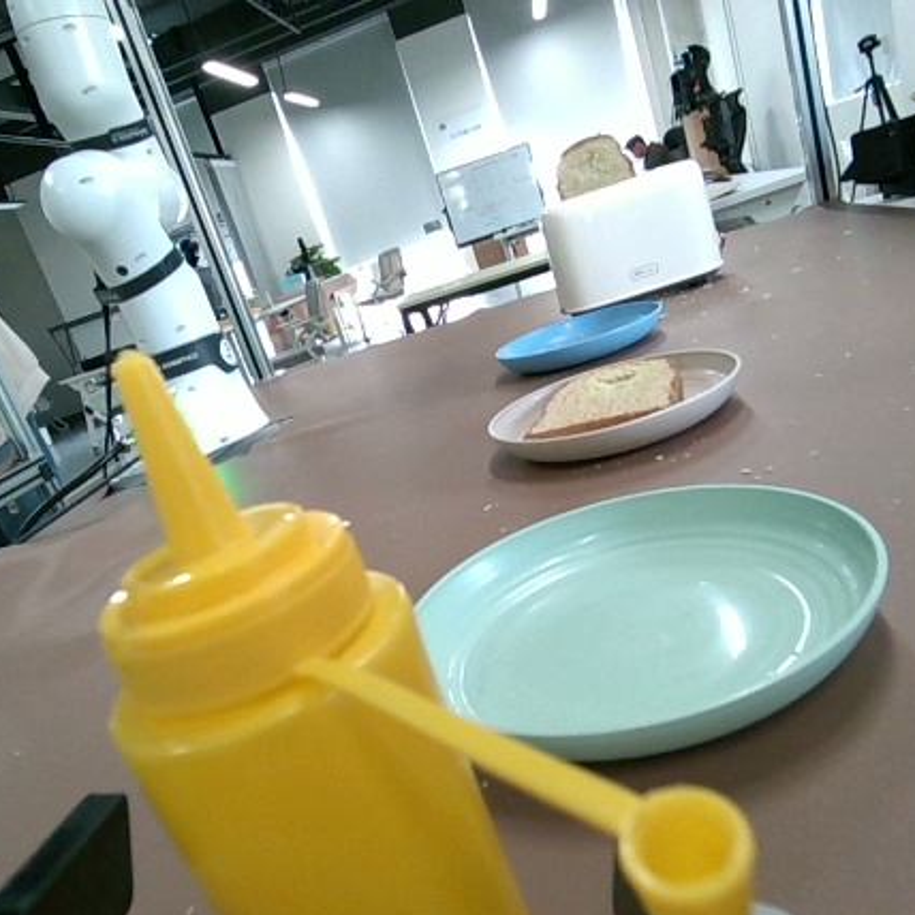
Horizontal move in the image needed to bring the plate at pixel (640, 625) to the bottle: left.
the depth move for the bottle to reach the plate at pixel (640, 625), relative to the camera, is farther
